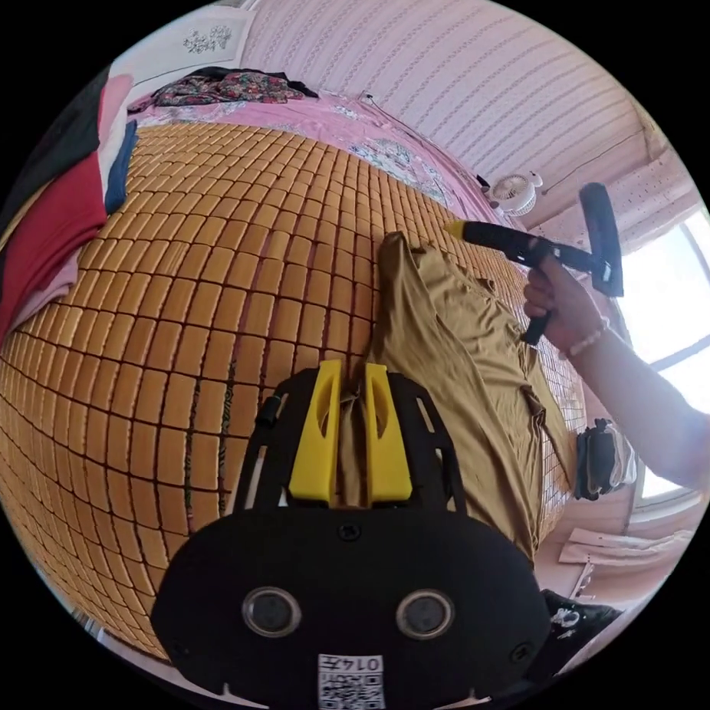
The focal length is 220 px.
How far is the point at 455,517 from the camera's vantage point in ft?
0.151

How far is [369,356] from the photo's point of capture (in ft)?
0.801

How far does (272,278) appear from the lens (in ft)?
0.725

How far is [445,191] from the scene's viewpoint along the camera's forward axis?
61.5 cm

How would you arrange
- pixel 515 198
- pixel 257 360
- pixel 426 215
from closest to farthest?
1. pixel 257 360
2. pixel 426 215
3. pixel 515 198

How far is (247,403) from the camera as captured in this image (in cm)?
17.6

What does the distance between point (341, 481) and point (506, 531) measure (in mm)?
396

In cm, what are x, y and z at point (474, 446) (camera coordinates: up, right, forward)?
(-14.0, 18.4, 28.5)

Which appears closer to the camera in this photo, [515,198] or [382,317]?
[382,317]

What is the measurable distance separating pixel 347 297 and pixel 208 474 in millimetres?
237

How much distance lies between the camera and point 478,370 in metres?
0.337

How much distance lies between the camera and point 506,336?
43.7 cm

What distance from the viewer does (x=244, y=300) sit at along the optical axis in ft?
0.662

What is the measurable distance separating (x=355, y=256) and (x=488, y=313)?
0.327 metres

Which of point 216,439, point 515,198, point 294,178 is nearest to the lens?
point 216,439

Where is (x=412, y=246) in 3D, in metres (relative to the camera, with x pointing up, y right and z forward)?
(0.204, 0.108, 0.369)

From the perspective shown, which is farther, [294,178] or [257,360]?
[294,178]

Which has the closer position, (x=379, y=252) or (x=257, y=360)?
(x=257, y=360)

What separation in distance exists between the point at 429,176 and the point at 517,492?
3.224ft

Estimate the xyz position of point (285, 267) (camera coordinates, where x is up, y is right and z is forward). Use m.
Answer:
(0.101, -0.081, 0.233)

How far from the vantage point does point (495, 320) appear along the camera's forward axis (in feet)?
1.405

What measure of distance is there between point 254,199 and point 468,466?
0.496m

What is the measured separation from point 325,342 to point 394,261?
0.166 metres
